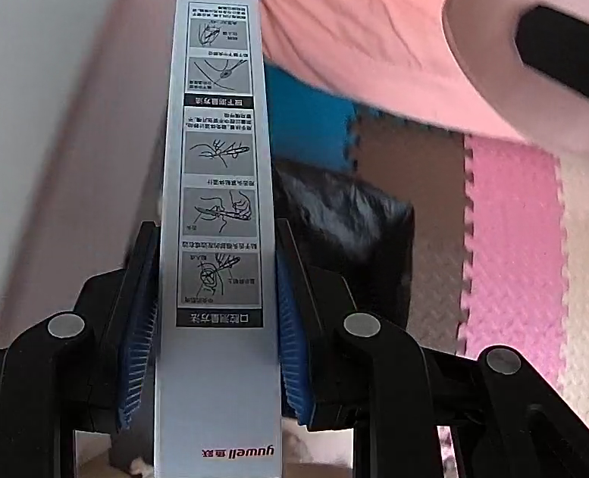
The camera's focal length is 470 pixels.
Query: Say the depth of the black bag at column 342, row 226. Answer in centimeters. No need to be exact.
Result: 75 centimeters from the camera.
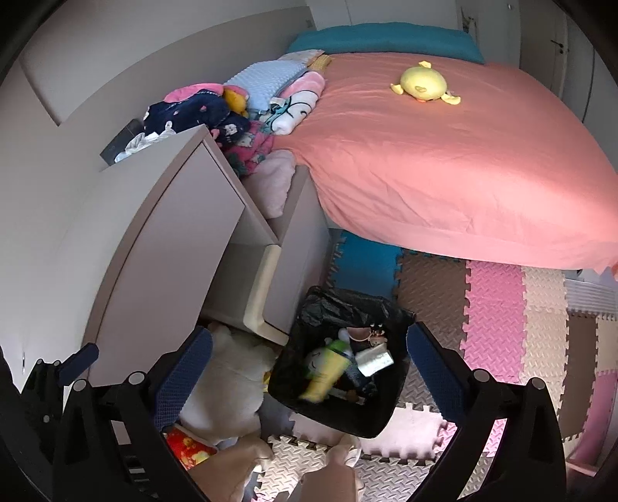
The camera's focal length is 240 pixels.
Query: Say the depth of the black-lined trash bin at column 340, row 409. Answer in centimeters. No need to be exact.
Result: 59 centimeters from the camera.
